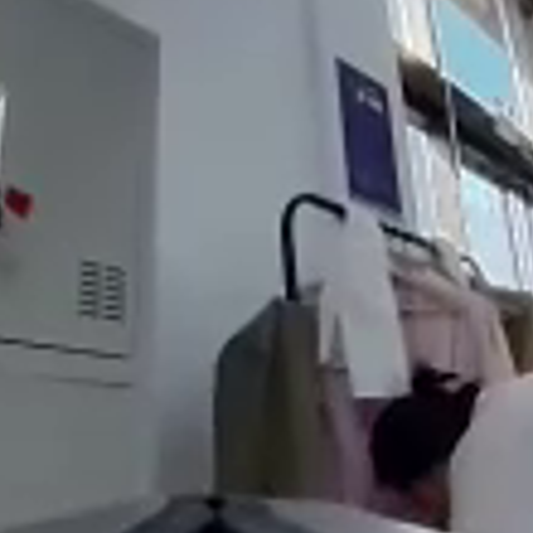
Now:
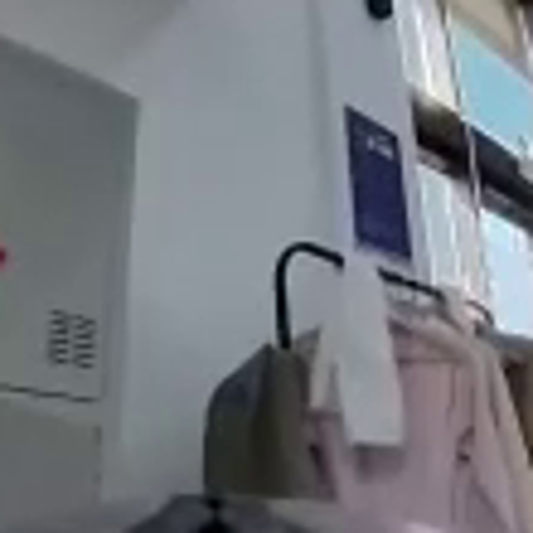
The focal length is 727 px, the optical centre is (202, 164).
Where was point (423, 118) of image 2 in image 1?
[407, 73]
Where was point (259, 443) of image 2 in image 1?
[271, 401]
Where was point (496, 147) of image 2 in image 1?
[474, 105]
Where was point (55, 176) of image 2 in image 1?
[79, 116]
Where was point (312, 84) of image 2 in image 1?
[303, 35]
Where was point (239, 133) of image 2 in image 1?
[234, 82]
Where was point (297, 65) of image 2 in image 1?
[288, 15]
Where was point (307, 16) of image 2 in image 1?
out of view
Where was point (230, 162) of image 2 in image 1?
[226, 112]
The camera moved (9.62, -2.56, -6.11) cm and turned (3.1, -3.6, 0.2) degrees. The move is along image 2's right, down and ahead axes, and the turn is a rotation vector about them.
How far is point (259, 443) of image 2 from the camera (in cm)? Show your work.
Same point in image 1: (271, 401)
Lens distortion: too large to triangulate
Depth ≈ 122.2 cm
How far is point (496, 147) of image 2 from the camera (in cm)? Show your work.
Same point in image 1: (474, 105)
Lens distortion: too large to triangulate
Depth ≈ 327.3 cm
